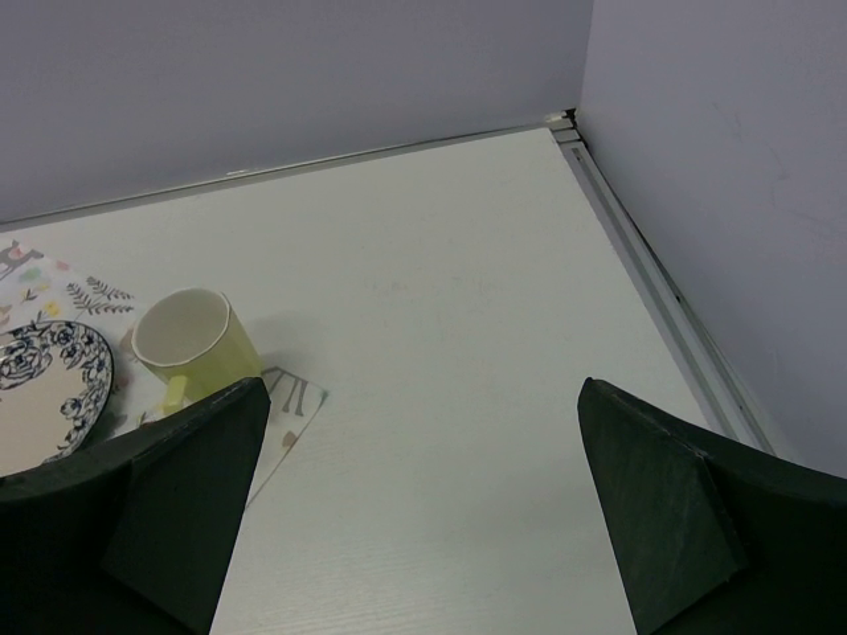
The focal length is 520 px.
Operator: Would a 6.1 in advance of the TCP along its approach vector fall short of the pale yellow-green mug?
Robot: Yes
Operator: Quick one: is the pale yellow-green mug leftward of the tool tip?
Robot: Yes
